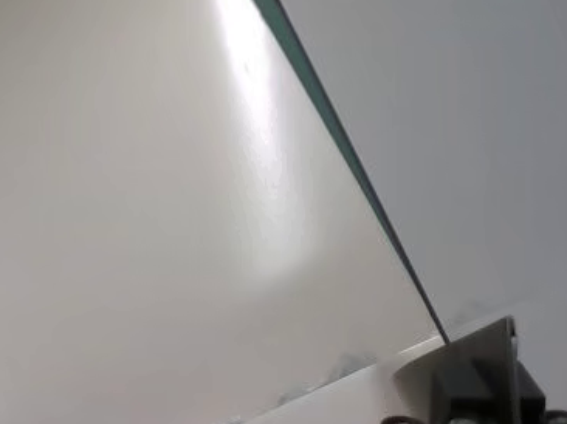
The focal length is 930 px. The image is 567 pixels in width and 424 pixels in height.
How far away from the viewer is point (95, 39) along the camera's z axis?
1.545 m

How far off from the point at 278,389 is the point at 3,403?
39.0 cm

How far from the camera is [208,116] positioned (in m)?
1.440

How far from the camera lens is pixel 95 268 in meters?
1.359

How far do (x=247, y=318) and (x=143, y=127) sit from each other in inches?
14.43

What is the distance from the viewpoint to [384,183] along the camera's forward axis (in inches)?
34.62

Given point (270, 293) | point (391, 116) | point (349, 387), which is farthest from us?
point (270, 293)

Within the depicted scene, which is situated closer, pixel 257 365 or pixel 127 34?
pixel 257 365

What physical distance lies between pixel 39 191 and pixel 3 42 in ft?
1.007

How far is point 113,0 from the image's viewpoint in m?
1.573

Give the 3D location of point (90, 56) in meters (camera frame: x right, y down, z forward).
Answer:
(-0.316, -0.255, 1.531)

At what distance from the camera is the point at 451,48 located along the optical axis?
2.694 ft

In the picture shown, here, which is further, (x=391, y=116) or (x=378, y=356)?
(x=378, y=356)

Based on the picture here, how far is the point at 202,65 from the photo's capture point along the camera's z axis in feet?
4.866

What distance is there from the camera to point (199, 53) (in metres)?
1.495

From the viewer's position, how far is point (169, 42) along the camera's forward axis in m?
1.515

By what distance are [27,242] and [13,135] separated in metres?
0.197

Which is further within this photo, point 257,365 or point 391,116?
point 257,365

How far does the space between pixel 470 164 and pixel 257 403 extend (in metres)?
0.486

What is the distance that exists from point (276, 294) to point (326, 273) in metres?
0.075

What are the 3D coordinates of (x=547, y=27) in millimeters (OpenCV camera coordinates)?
(238, -167, 868)

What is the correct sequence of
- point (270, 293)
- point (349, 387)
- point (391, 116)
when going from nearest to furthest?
1. point (391, 116)
2. point (349, 387)
3. point (270, 293)

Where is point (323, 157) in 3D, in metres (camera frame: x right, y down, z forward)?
(0.058, -0.080, 1.372)
